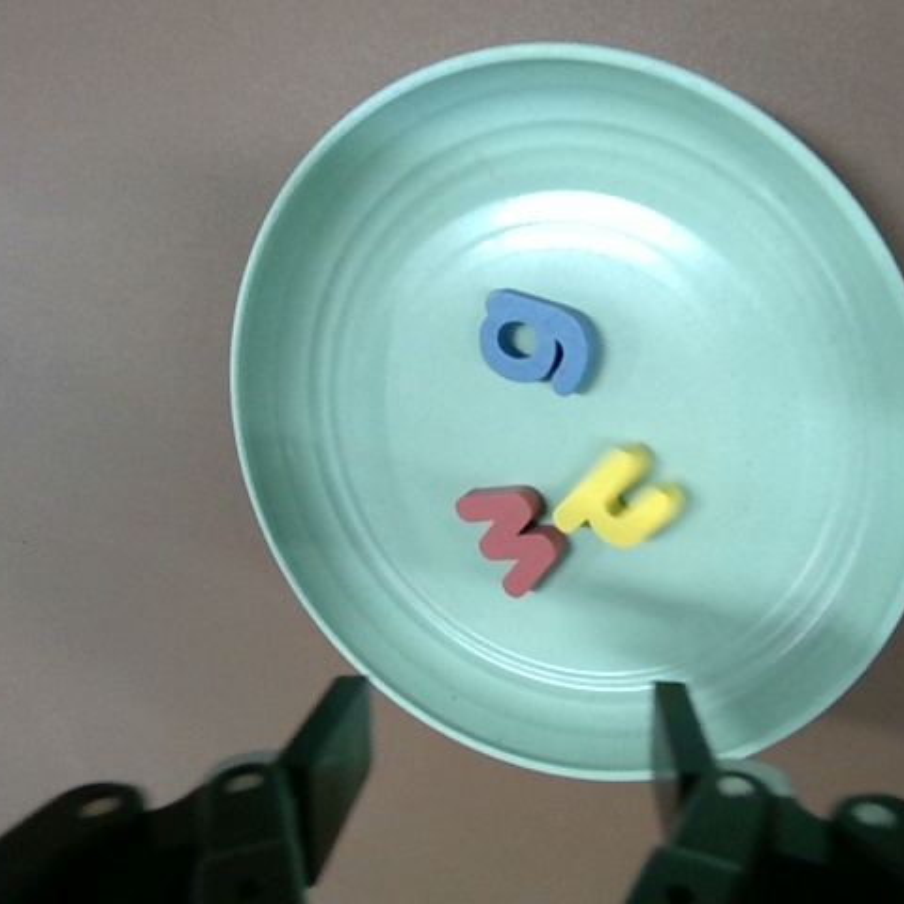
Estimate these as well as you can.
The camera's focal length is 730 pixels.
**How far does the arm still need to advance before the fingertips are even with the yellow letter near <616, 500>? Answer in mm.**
Still 49 millimetres.

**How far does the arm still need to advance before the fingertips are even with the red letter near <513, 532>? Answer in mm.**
Still 60 millimetres.

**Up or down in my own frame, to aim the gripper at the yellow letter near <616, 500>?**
Go up.

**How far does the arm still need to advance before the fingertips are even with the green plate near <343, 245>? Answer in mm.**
Still 61 millimetres.

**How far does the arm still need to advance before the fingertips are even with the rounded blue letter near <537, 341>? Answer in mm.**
Still 45 millimetres.

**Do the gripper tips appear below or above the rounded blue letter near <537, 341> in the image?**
In the image, the gripper tips are below the rounded blue letter near <537, 341>.

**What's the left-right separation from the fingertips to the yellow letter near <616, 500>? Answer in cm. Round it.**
Maybe 3 centimetres to the right.

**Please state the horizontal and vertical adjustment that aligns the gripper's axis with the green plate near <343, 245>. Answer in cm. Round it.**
Move 5 centimetres to the left and 12 centimetres up.

